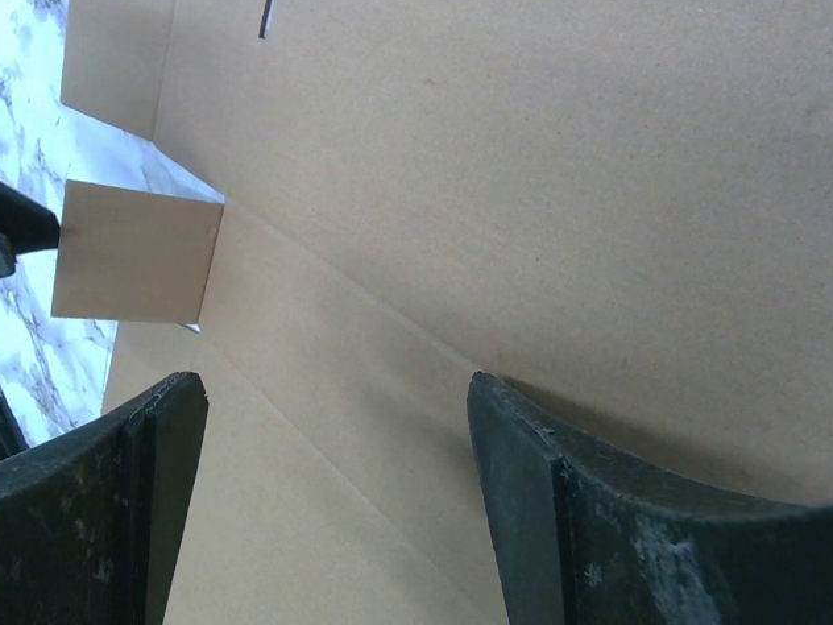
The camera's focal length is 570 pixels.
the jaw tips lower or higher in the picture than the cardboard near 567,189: lower
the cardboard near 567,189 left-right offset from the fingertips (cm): right 6
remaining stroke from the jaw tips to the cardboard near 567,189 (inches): 1
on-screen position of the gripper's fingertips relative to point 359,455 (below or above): above
